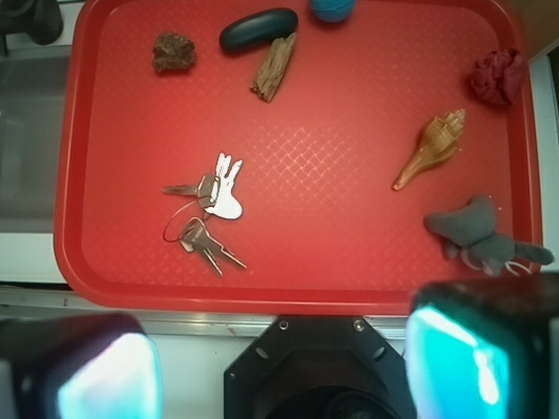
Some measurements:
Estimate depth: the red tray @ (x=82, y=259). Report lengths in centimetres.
Approximately 30.2 centimeters
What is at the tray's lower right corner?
a grey plush toy
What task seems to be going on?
probably picking up small objects
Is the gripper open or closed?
open
